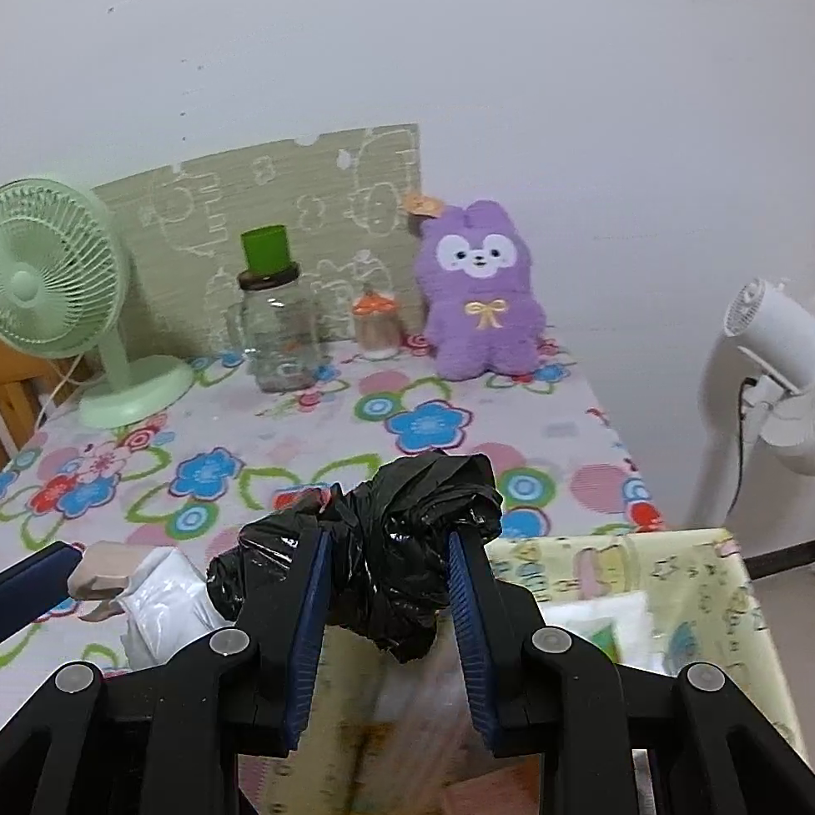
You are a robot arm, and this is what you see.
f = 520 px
Is the purple plush bunny more than 8 in wide, edge to edge?
Answer: nope
Which of the two, the yellow patterned fabric bin or the purple plush bunny, is further from the camera?
Answer: the purple plush bunny
depth from camera for the green desk fan
[inches] Round it.
Answer: 17 in
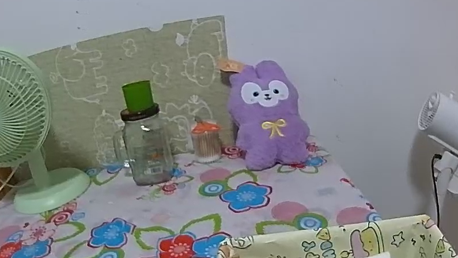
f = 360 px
depth from camera for the purple plush bunny
[inches] Round it.
Answer: 25 in
